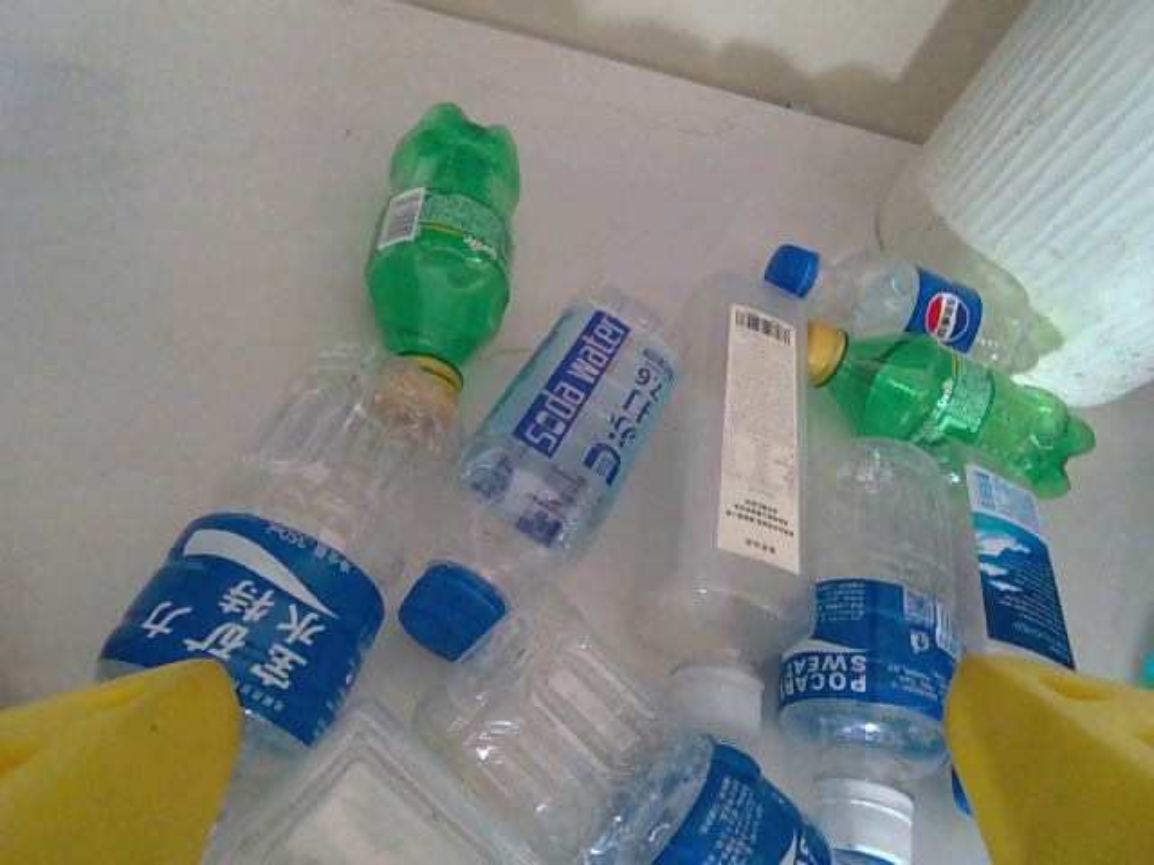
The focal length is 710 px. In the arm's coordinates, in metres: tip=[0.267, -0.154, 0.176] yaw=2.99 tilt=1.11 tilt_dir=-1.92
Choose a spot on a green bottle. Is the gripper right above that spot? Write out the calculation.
Green bottle: at (442, 242)
Going straight down, the gripper lands at: (431, 811)
Error right in the image ≈ -0.020 m
Error up in the image ≈ 0.196 m
Image right, in the arm's axes = (cos(yaw), sin(yaw)) = (cos(2.99), sin(2.99)) = (-0.989, 0.151)
Image up, in the arm's axes = (-sin(yaw), cos(yaw)) = (-0.151, -0.989)
Move = error right × image right + error up × image up = -0.020 × (-0.989, 0.151) + 0.196 × (-0.151, -0.989) = (-0.010, -0.197) m
Target = tip + move = (0.267, -0.154) + (-0.010, -0.197) = (0.257, -0.351) m
Length of the move = √((-0.010)² + (-0.197)²) = 0.197 m
Lined up (within 0.02 m)? 0.197 ≥ 0.02, so no
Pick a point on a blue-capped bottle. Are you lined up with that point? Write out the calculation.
Blue-capped bottle: at (543, 469)
Going straight down, the gripper lands at: (431, 811)
Error right in the image ≈ 0.026 m
Error up in the image ≈ 0.104 m
Image right, in the arm's axes = (cos(yaw), sin(yaw)) = (cos(2.99), sin(2.99)) = (-0.989, 0.151)
Image up, in the arm's axes = (-sin(yaw), cos(yaw)) = (-0.151, -0.989)
Move = error right × image right + error up × image up = 0.026 × (-0.989, 0.151) + 0.104 × (-0.151, -0.989) = (-0.041, -0.099) m
Target = tip + move = (0.267, -0.154) + (-0.041, -0.099) = (0.226, -0.253) m
Length of the move = √((-0.041)² + (-0.099)²) = 0.107 m
Lined up (within 0.02 m)? 0.107 ≥ 0.02, so no
